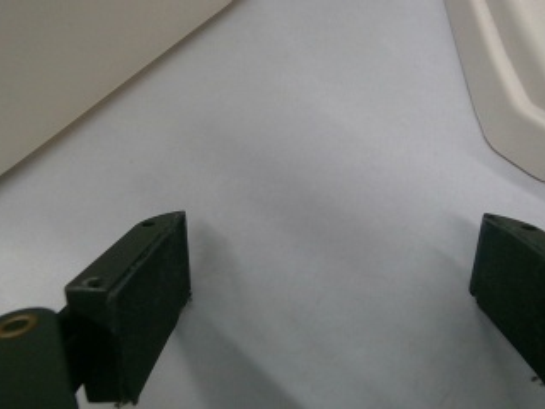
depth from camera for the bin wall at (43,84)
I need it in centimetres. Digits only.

11.7

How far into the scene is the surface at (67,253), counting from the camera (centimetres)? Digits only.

11.0

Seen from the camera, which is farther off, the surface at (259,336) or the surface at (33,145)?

surface at (33,145)

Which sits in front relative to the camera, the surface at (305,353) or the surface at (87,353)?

surface at (87,353)

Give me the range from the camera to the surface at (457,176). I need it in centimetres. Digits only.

12.3

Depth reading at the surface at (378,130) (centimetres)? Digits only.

13.3

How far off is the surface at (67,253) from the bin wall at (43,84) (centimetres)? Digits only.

5.2

